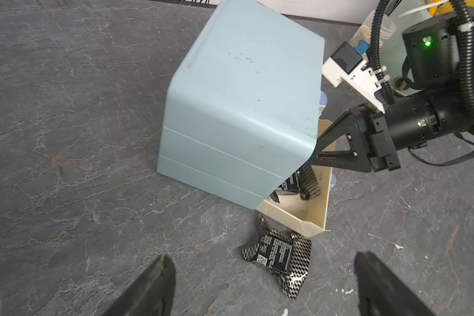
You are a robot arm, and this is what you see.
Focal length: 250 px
Query: How far off is the open lowest drawer at (300, 220) from whoever took this picture (inches)? Roughly is fine.
Result: 12 inches.
Query: Is the open lowest drawer at (300, 220) left or right of the robot hand?
Result: Right.
